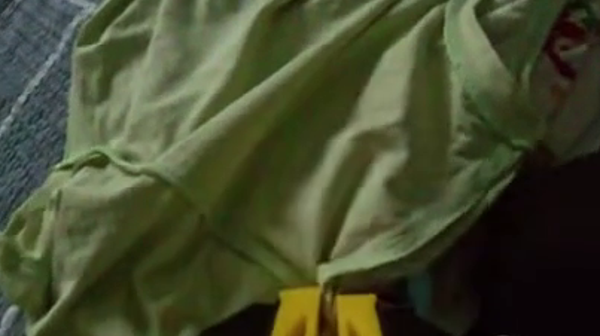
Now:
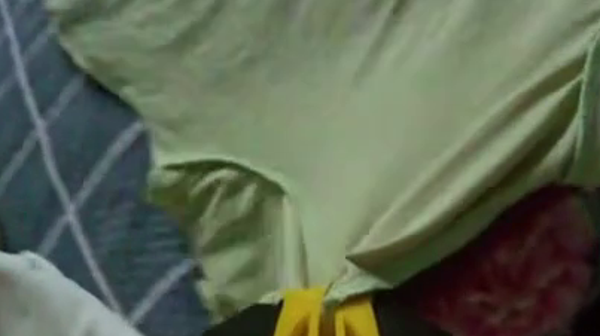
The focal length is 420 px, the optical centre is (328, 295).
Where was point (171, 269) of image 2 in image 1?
out of view
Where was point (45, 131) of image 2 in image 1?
out of view
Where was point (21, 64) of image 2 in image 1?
out of view
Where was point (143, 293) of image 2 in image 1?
out of view
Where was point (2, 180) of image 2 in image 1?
out of view
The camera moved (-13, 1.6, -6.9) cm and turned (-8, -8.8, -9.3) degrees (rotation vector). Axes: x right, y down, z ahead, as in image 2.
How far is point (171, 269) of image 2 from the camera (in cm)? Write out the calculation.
Match in image 1: out of view, so can't triangulate
Depth by eye ≈ 42.9 cm
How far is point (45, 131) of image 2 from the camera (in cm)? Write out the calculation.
Match in image 1: out of view, so can't triangulate
Depth by eye ≈ 53.2 cm
